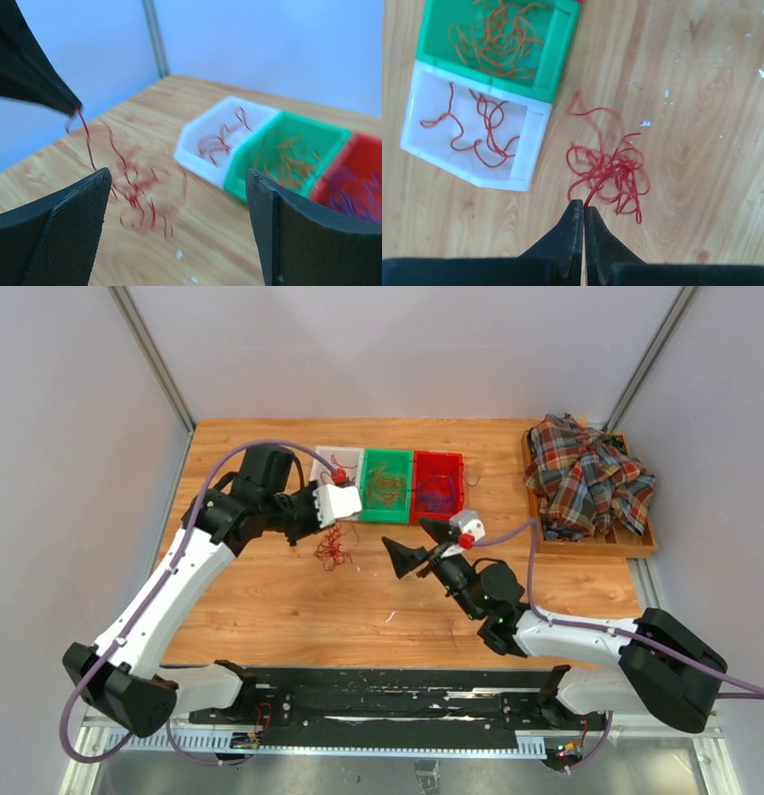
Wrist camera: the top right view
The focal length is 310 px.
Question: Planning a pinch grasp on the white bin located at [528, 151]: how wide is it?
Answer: 0.118 m

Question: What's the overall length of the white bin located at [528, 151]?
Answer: 0.186 m

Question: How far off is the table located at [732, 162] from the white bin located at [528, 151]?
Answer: 0.243 m

